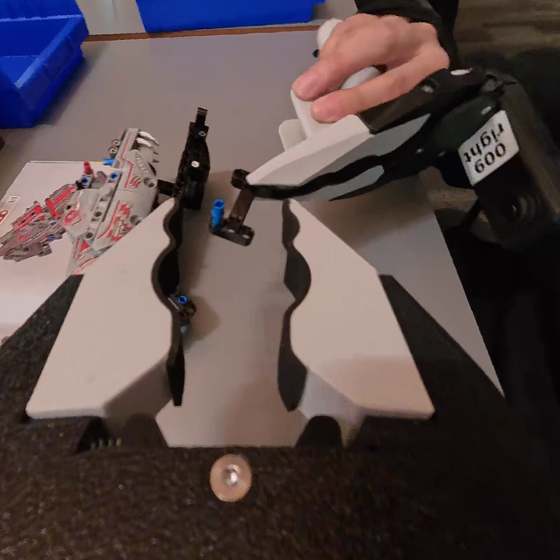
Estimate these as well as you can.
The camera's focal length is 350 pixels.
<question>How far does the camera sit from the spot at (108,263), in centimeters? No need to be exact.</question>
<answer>It's roughly 9 centimeters from the lens.</answer>
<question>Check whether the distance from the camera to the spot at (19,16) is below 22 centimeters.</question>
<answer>no</answer>
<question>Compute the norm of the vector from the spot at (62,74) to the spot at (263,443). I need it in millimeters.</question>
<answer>approx 490 millimeters</answer>
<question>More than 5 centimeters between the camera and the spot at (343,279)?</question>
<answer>yes</answer>
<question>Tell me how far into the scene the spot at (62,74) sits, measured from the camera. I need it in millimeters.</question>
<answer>I'd say 392 millimeters.</answer>
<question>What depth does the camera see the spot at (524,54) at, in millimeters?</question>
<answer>I'd estimate 295 millimeters.</answer>
